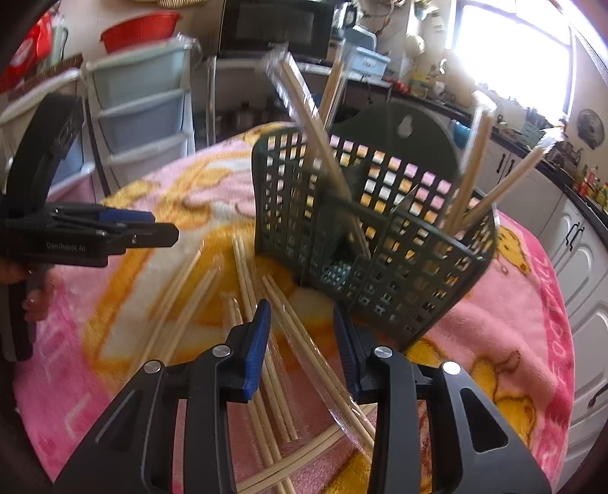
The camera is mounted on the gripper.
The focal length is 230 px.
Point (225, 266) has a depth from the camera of 0.216 metres.
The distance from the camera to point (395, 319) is 0.164 metres.
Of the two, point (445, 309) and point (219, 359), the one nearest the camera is point (219, 359).
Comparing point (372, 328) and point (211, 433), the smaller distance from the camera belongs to point (211, 433).
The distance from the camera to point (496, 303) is 0.207 metres.
